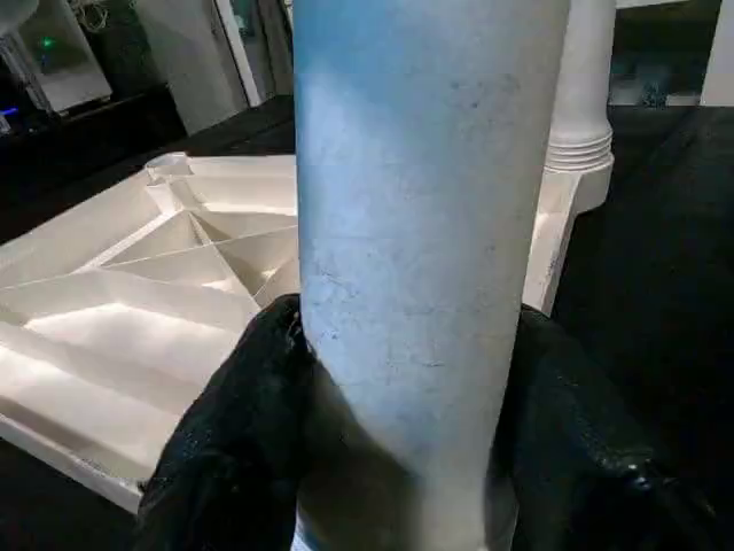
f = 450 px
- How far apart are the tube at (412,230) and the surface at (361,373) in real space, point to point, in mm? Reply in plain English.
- The distance separating the tube at (412,230) and the surface at (361,373) is roughly 27 mm.
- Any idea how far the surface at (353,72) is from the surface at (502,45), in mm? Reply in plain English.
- The distance from the surface at (353,72) to the surface at (502,45) is 21 mm.
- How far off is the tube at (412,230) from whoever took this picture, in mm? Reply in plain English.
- The tube at (412,230) has a depth from the camera of 69 mm.
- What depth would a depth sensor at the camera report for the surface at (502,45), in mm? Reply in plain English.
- Seen from the camera, the surface at (502,45) lies at a depth of 62 mm.
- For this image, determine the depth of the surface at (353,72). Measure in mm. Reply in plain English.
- The distance between the lens and the surface at (353,72) is 65 mm.
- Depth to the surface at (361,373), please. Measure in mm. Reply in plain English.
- The depth of the surface at (361,373) is 79 mm.
